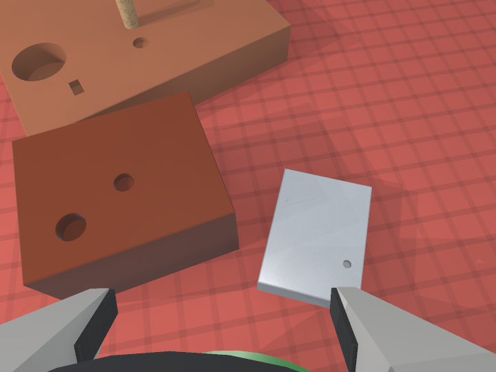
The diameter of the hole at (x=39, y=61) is 3.2 cm.
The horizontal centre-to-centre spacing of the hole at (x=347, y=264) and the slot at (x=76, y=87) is 17.7 cm.
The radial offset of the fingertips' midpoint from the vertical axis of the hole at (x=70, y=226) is 7.1 cm.
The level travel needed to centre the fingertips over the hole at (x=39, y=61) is 18.8 cm.
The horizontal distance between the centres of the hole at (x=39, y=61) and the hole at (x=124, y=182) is 11.9 cm.
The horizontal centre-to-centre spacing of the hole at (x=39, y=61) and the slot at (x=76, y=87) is 3.4 cm.
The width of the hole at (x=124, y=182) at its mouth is 0.9 cm.
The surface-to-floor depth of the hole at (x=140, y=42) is 0.3 cm.
